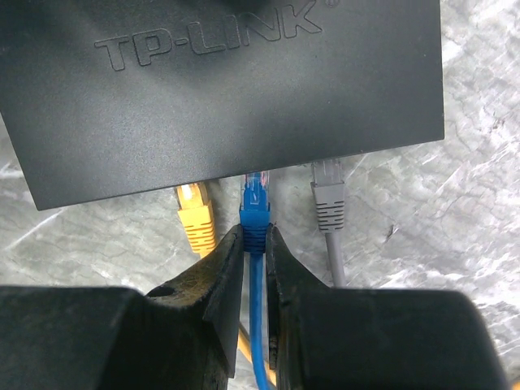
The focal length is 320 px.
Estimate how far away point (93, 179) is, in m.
0.120
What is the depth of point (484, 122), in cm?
14.1
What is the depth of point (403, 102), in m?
0.115
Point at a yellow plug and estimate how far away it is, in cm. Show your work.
Position in the image: (196, 207)
Endpoints: (182, 223), (212, 218)
Size in the image = sqrt((212 - 182)**2 + (223 - 218)**2) = 30 px
True size ~ 1.3 cm
Distance from the camera = focal length * true size / size in the image = 320 * 1.3 / 30 = 13.9 cm
